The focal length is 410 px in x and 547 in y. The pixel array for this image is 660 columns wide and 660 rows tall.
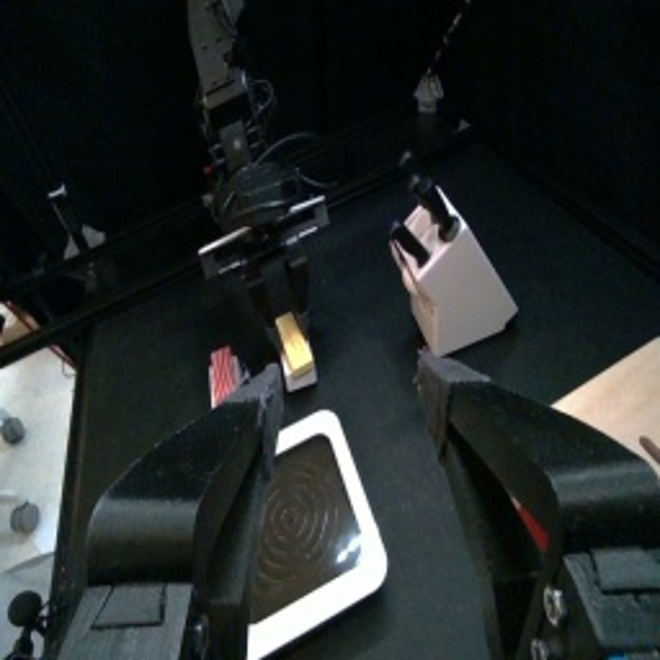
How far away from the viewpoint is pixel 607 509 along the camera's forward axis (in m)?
0.06

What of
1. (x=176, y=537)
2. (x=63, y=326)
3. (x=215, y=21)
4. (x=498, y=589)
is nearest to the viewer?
(x=176, y=537)

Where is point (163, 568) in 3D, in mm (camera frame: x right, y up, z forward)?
(-27, -28, 63)

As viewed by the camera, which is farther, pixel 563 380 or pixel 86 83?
pixel 86 83

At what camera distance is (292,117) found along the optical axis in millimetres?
830

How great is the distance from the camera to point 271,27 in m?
0.74

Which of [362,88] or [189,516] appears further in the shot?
[362,88]

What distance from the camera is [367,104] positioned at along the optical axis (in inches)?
34.02

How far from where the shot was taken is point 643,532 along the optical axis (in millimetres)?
62

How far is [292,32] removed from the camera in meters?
0.76

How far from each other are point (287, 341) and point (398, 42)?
23.40 inches

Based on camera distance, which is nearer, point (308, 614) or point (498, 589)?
point (498, 589)

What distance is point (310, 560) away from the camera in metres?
0.36

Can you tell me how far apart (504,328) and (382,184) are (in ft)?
1.10

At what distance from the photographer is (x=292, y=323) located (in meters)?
0.50

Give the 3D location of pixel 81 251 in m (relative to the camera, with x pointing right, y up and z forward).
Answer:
(-0.480, 0.110, 0.768)

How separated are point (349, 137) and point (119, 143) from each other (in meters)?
0.44

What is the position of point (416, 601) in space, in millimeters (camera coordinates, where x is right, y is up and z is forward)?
(71, -174, 340)

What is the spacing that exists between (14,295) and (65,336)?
14.9cm

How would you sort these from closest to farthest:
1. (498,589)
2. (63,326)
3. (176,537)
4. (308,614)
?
(176,537) → (498,589) → (308,614) → (63,326)

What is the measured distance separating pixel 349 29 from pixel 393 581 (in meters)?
0.74

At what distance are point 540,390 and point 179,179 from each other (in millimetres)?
711

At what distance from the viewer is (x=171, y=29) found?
70.3cm
